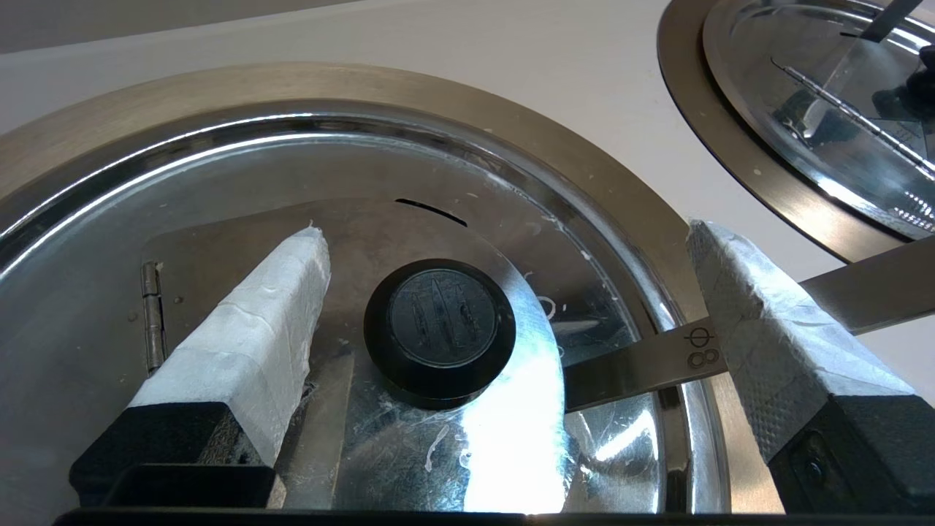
Question: Suppose the black knob was accidentally set down in the ladle handle's spot. To return it, should it go left or right in this view?
Answer: Left.

Question: If crop_x is updated from the ladle handle's center x to the black knob's center x, does the crop move toward the left or right?
Answer: Left.

